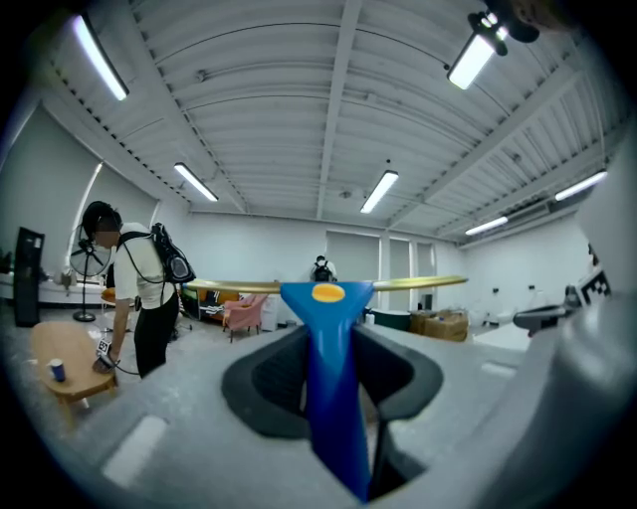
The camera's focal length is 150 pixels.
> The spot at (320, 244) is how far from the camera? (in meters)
3.810m
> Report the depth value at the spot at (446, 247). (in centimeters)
424.2cm
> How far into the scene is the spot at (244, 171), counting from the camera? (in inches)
89.2in
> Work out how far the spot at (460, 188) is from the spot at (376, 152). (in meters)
1.815m
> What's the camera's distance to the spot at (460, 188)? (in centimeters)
208.4cm
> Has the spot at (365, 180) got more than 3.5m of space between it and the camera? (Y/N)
N
